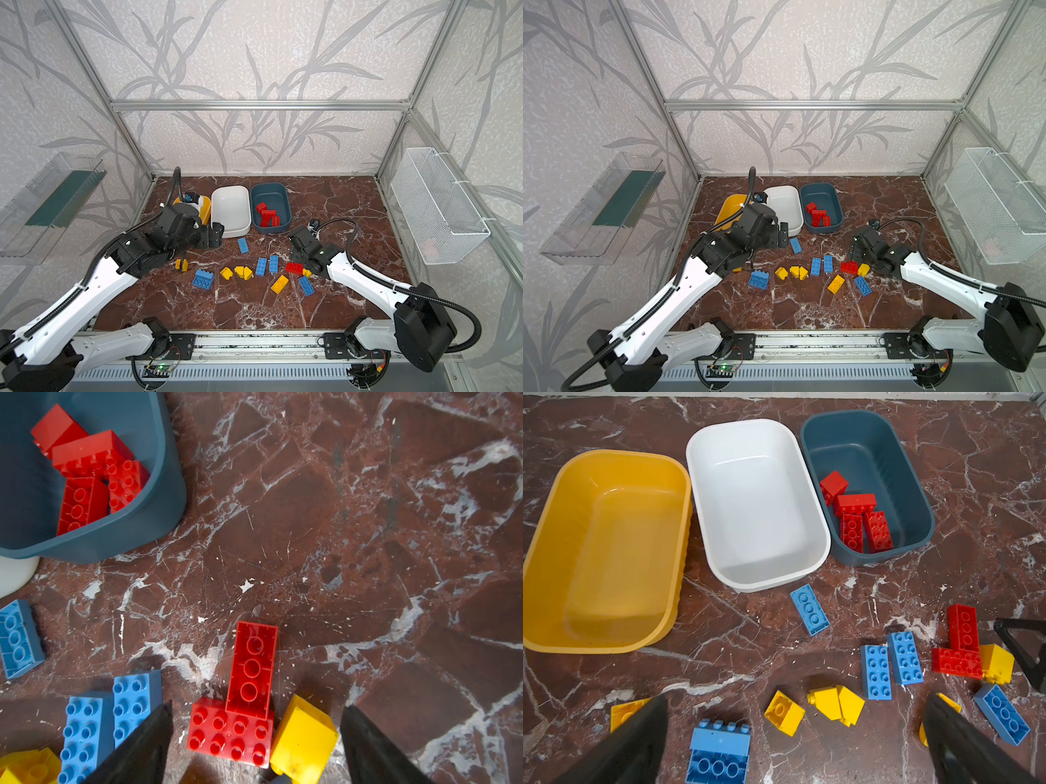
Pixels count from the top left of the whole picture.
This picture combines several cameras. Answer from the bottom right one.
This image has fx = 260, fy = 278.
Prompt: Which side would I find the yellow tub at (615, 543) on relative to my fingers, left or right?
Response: left

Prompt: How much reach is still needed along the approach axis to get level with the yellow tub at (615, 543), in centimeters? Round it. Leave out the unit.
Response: 29

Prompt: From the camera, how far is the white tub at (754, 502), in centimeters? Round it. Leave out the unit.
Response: 42

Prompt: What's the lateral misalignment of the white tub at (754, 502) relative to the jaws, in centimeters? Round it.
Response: left by 6

